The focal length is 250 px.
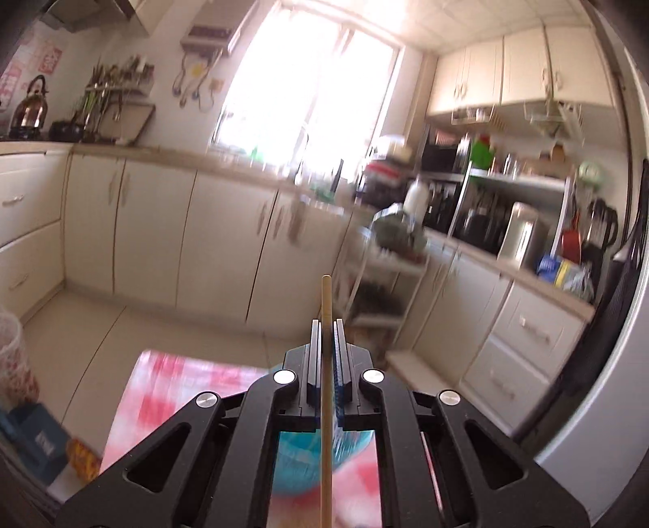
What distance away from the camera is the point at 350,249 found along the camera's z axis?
114.0cm

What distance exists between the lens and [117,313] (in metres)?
0.924

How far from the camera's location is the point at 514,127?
3.391 ft

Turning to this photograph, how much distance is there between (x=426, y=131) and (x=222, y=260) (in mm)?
1369

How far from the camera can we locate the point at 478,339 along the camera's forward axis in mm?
811

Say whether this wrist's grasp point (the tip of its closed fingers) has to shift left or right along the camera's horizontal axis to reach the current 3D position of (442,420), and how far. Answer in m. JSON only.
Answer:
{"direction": "right", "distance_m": 0.033}

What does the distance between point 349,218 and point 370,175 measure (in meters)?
0.433

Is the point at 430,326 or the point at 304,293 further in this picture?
the point at 304,293

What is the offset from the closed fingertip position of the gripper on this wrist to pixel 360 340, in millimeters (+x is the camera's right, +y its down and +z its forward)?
(177, 326, 999)

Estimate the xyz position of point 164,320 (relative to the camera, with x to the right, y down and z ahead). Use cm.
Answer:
(-79.9, 28.5, 105.6)

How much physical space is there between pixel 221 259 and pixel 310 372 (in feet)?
3.567

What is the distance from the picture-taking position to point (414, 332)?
1.146 meters

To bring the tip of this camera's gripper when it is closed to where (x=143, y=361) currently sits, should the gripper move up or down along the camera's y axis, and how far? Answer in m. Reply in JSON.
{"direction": "down", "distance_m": 0.137}

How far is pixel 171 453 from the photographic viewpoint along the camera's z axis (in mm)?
40

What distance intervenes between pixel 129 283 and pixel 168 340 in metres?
0.353

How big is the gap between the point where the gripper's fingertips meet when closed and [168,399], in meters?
0.343

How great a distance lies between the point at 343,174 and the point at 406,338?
1168 mm

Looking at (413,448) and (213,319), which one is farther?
(213,319)

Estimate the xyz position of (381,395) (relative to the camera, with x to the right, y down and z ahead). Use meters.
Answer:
(0.017, 0.039, 0.065)

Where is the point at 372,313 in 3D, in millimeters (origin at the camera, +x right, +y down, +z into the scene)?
(229, 228, 1111)

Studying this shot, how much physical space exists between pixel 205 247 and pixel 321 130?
112.9 centimetres

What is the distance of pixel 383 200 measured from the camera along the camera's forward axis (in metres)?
1.536

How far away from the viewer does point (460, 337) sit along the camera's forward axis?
0.896 meters

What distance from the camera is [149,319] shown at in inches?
39.74

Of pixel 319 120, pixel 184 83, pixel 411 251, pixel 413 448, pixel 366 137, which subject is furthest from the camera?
pixel 366 137

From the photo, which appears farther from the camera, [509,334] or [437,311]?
[437,311]

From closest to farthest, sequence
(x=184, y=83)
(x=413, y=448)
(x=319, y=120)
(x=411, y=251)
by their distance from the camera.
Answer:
(x=413, y=448), (x=411, y=251), (x=184, y=83), (x=319, y=120)
